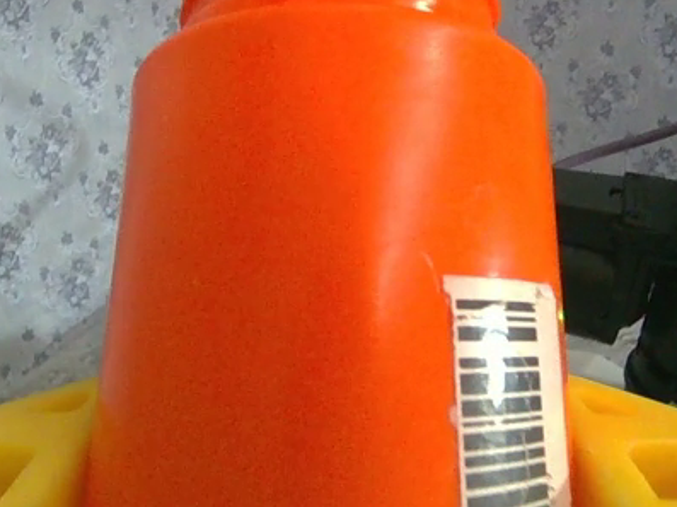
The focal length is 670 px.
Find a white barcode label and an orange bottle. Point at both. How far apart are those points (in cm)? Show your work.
White barcode label: at (509, 388), depth ~ 5.8 cm
Orange bottle: at (331, 393), depth ~ 5.3 cm
Gap in the image plane ~ 1.6 cm
Depth gap = 5.8 - 5.3 = 0.5 cm
Total distance = sqrt(gap in the image plane**2 + depth gap**2) = sqrt(1.6**2 + 0.5**2) = 1.7 cm
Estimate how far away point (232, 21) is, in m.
0.065
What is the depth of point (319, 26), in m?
0.063
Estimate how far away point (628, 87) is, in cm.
61.8
